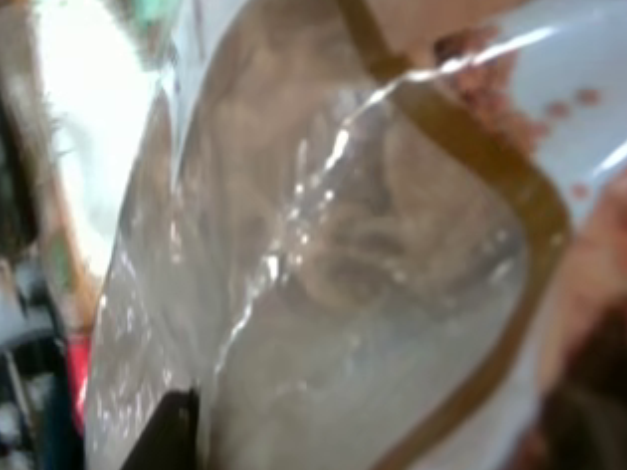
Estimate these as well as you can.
What's the spatial distance between pixel x=225, y=381 and pixel x=100, y=222, in cm? A rough figure will do.
24cm

How far is pixel x=126, y=140 from where the picture was taken, in cm? A rough figure will do.
28cm

distance camera pixel x=90, y=257
In cm, please. A rough figure will do.
30cm

Could you tell me how far apart pixel x=32, y=12 and pixel x=90, y=257 really are, in cm? A rough figure will do.
12cm

Looking at this photo, what's the depth of pixel x=60, y=232, in cm? A rough figure will do.
30cm

Please estimate how far pixel x=34, y=176 lies from pixel x=126, y=140. In cm, please. A rough figure will do.
6cm

Give the range difference of pixel x=100, y=222 relative to pixel x=225, y=381. In cm, please. A rough figure will do.
22cm

